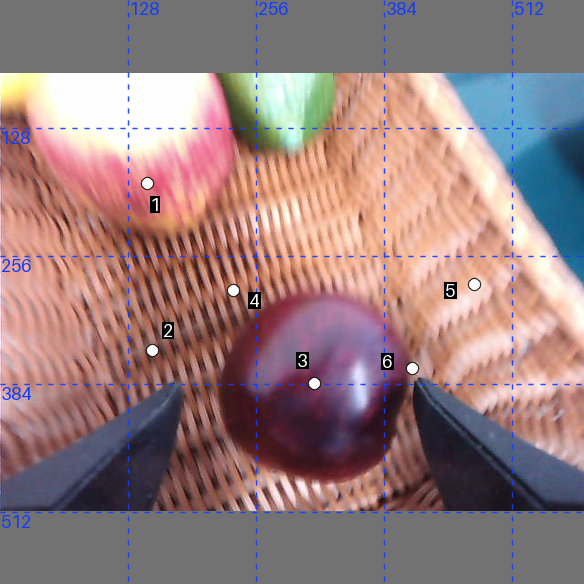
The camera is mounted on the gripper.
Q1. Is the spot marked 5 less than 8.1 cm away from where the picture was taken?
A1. No.

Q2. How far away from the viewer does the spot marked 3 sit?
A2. About 11.6 cm.

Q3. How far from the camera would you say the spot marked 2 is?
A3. About 17.8 cm.

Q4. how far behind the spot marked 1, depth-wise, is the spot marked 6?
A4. About 3.7 cm.

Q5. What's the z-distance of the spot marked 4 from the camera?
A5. About 18.7 cm.

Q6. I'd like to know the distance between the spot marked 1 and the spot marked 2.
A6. About 7.2 cm.

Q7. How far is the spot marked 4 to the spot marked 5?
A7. About 10.0 cm.

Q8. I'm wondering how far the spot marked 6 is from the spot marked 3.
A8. About 7.9 cm.

